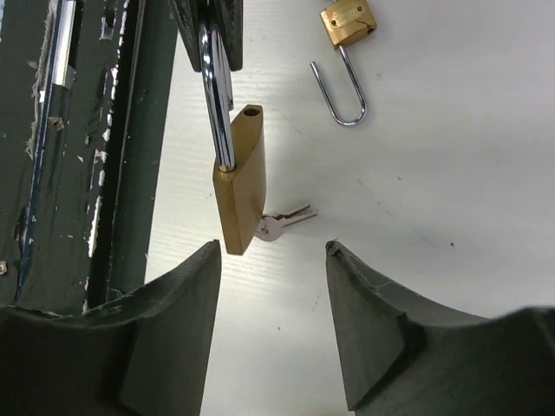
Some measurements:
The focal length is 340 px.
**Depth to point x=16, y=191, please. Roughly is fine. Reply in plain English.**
Point x=16, y=191 has a depth from the camera of 0.27 meters.

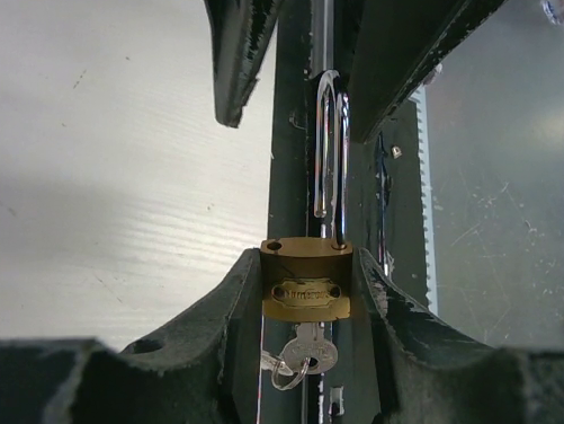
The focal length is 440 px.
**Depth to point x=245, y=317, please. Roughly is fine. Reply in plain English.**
Point x=245, y=317 has a depth from the camera of 0.09 meters.

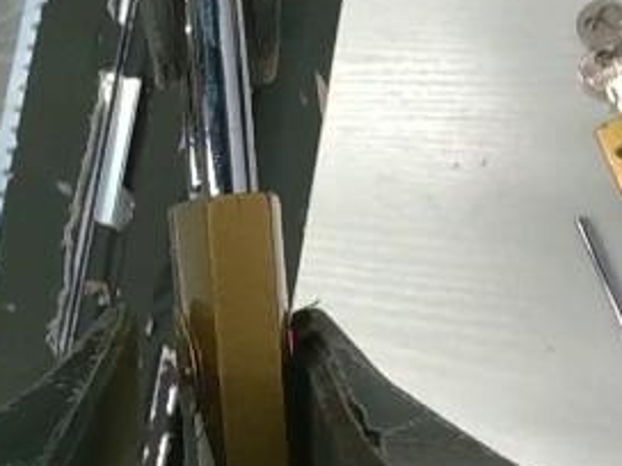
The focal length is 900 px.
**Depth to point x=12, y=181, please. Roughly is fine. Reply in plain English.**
Point x=12, y=181 has a depth from the camera of 0.43 meters.

